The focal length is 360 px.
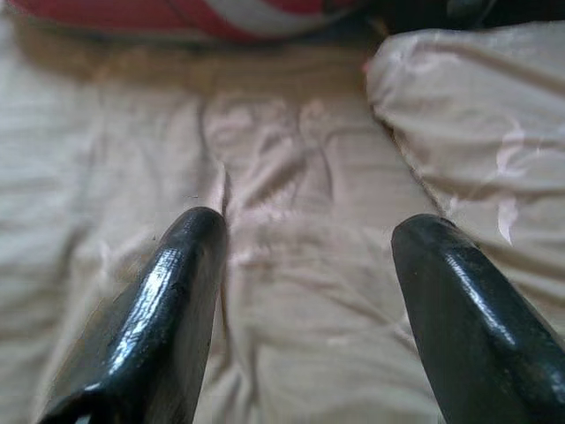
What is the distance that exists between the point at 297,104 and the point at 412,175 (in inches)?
7.87

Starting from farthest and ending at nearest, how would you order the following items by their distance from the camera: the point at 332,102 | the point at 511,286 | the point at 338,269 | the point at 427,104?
the point at 332,102 → the point at 427,104 → the point at 338,269 → the point at 511,286

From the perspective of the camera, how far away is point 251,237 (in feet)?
1.180

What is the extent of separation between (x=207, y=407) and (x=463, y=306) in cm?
24.0

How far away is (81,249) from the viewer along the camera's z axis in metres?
0.321

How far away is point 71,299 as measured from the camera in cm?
29.1

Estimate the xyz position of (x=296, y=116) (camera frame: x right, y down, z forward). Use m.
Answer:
(0.013, -0.141, 0.515)

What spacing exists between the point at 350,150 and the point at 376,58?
14.6cm

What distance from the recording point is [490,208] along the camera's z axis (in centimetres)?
34.3

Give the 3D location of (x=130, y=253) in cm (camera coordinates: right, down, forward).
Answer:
(-14.4, 3.7, 32.5)

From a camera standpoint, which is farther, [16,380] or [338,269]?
[338,269]

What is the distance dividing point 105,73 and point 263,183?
1.003 feet

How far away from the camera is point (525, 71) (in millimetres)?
432

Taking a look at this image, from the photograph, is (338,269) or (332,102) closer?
(338,269)

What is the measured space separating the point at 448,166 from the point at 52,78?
1.743ft

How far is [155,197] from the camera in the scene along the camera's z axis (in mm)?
376

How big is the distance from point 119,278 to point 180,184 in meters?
0.128

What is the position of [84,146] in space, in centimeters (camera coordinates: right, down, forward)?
(-23.9, -7.9, 41.3)

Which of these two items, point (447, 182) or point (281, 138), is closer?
point (447, 182)

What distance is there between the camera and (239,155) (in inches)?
17.43

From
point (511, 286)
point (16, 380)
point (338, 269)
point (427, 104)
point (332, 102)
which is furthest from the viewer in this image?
point (332, 102)

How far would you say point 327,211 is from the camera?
402 millimetres

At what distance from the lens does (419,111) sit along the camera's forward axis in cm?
42.8
